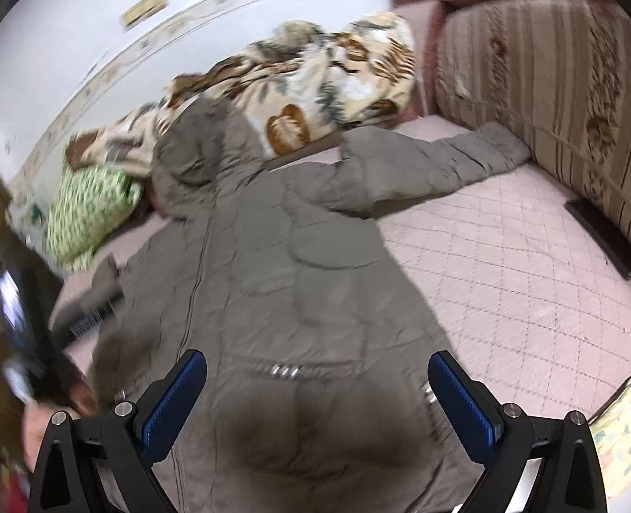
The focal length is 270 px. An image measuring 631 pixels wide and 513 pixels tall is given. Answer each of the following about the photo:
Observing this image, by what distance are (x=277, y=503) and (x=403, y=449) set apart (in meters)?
0.11

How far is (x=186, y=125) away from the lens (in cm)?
54.4

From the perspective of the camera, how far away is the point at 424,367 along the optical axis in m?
0.21

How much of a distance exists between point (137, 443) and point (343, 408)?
18.9 cm

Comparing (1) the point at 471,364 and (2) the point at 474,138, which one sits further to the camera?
(2) the point at 474,138

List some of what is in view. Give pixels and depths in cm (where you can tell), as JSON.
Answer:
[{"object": "pocket zip", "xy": [285, 371], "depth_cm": 25.2}, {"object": "beige leaf-print blanket", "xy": [322, 85]}]

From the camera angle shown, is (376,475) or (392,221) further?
(392,221)

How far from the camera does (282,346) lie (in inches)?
10.98

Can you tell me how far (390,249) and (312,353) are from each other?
0.21m

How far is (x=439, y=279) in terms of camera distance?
1.066 feet

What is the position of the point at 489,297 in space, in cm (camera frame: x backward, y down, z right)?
(-27.5, 4.7, 21.1)

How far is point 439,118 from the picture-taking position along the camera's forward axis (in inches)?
24.24

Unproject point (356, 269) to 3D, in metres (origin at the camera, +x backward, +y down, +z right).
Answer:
(-0.338, 0.016, 0.051)

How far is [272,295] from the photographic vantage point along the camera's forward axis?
34.6 cm

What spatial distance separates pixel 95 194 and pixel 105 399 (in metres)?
0.59

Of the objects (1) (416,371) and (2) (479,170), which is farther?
(2) (479,170)

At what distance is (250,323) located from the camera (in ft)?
1.05

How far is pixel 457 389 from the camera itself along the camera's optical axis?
0.258 ft
